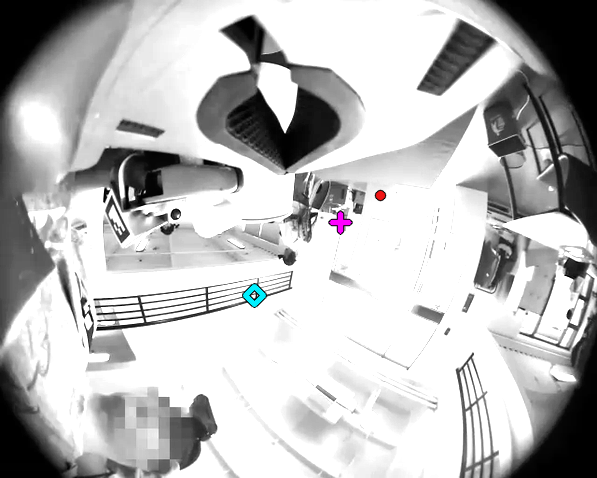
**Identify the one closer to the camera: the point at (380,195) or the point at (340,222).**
The point at (380,195).

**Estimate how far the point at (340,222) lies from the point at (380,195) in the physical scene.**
1.19 m.

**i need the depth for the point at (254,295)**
3.68 m.

